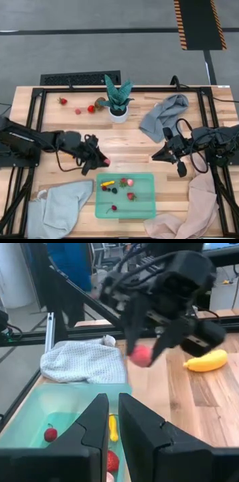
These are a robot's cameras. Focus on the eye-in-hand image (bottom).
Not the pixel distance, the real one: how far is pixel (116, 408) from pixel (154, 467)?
36.7 centimeters
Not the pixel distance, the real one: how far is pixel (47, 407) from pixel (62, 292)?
37.3 centimeters
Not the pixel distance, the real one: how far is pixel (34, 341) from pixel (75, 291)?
24.0 centimeters
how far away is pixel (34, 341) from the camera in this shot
74.1 centimeters
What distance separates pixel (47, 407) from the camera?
43.4 centimeters
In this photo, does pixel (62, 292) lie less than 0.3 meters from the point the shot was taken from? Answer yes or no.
no
